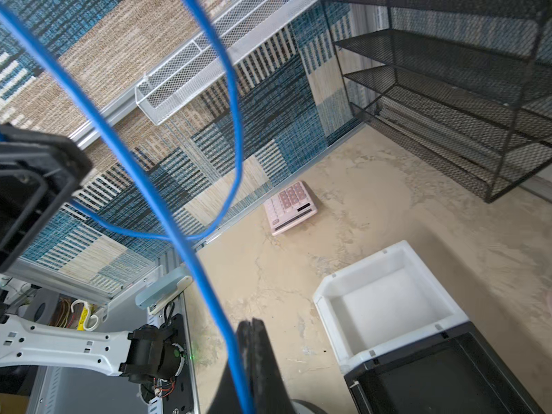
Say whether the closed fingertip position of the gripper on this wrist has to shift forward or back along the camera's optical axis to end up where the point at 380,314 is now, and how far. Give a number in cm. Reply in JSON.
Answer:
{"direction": "forward", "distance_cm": 33.2}

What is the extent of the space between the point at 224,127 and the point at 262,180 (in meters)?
0.210

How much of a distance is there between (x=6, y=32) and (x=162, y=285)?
0.546 m

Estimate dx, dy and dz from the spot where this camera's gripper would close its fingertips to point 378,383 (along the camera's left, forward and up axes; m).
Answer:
(-0.165, 0.283, -0.203)

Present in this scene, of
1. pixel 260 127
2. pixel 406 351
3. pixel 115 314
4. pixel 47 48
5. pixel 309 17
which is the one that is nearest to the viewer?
pixel 406 351

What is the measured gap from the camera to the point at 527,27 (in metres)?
0.355

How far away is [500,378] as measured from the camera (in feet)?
0.976

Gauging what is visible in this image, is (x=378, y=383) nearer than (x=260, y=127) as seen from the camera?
Yes

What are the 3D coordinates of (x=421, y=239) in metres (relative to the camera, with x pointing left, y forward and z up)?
(-0.267, 0.466, -0.057)

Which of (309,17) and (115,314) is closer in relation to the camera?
(309,17)

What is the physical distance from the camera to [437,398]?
1.142 feet

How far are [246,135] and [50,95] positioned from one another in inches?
16.21

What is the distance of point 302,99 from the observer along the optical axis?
62.7cm

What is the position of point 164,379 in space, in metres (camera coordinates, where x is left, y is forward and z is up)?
(0.238, 0.475, -0.343)

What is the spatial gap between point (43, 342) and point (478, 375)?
63.0 cm

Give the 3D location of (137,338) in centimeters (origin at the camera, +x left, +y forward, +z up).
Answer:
(26.5, 42.1, -23.5)

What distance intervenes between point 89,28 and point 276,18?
1.077 feet

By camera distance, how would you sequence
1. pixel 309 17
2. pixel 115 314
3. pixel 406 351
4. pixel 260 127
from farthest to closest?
pixel 115 314 > pixel 260 127 > pixel 309 17 > pixel 406 351

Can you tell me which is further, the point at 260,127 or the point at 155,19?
the point at 260,127

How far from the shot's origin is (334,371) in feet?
1.340

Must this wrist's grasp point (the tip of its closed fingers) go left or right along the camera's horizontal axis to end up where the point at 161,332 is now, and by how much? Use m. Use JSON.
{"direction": "left", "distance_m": 0.228}

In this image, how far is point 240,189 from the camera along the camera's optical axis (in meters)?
0.718

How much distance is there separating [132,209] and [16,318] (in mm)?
328

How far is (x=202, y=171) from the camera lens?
627 millimetres

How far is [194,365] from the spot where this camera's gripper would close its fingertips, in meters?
0.527

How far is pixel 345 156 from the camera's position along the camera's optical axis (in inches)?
25.64

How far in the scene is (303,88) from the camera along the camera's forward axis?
23.97 inches
